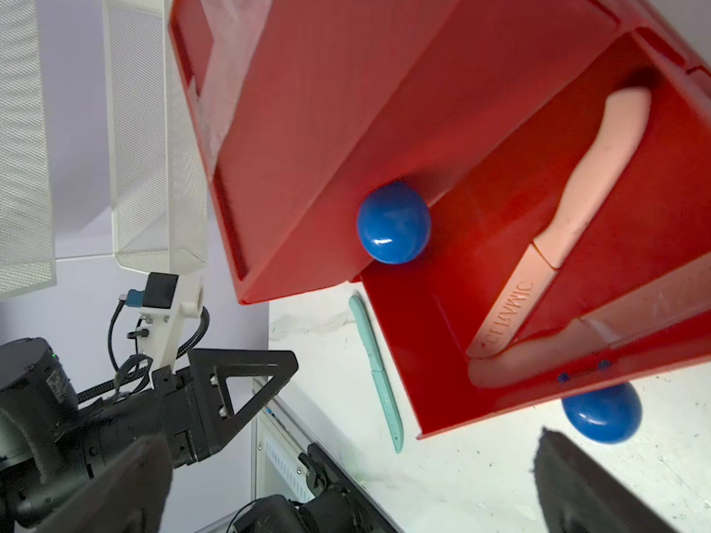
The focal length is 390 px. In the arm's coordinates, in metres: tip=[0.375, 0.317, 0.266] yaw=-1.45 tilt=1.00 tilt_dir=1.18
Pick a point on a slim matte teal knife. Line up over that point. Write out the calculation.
Slim matte teal knife: pixel (354, 300)
Going straight down, the gripper lands at: (613, 339)
Offset right in the picture ≈ -0.316 m
Offset up in the picture ≈ -0.043 m (as if seen from straight overhead; perspective puts the point's pixel above the landing spot)
Picture right, in the arm's axes = (cos(yaw), sin(yaw)) = (cos(-1.45), sin(-1.45)) = (0.121, -0.993)
Picture up, in the arm's axes = (-sin(yaw), cos(yaw)) = (0.993, 0.121)
Move = offset right × picture right + offset up × picture up = -0.316 × (0.121, -0.993) + (-0.043) × (0.993, 0.121) = (-0.081, 0.309) m
Goal = tip + move = (0.375, 0.317) + (-0.081, 0.309) = (0.294, 0.626) m
Length of the move = √((-0.081)² + 0.309²) = 0.319 m
Already lined up (within 0.02 m)? 0.319 ≥ 0.02, so no
